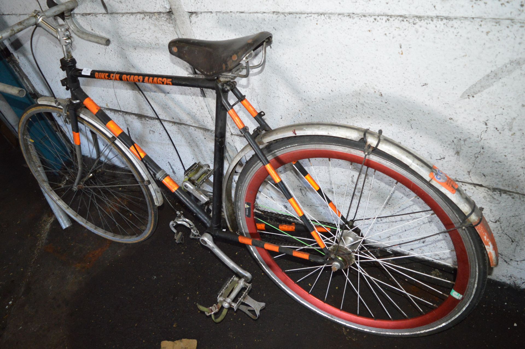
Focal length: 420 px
In this photo, of the rear mudguard seen at column 386, row 148 and the bicycle top tube seen at column 145, row 78, the more distant one is the bicycle top tube.
As for the point at column 364, row 47 and the point at column 42, row 282, the farther away is the point at column 42, row 282.
The point at column 465, row 95 sits 1.22 m from the camera.
The point at column 500, row 199 is at a depth of 1.40 m.
As the crow flies, the point at column 364, row 47 to the rear mudguard seen at column 386, row 148 is 0.31 m.
The real-world distance between the point at column 500, row 199 and the bicycle top tube seen at column 145, row 78 is approximately 1.25 m.
